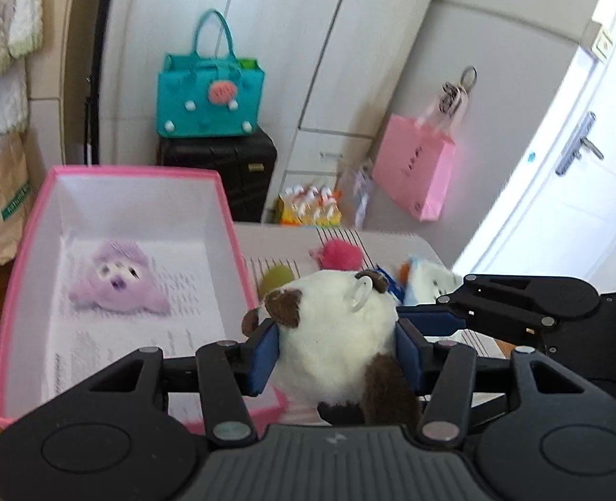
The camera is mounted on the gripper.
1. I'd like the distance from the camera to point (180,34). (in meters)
Maybe 0.871 m.
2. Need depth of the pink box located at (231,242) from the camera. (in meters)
About 0.350 m.
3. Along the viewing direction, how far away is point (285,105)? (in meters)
It's 1.176 m away.
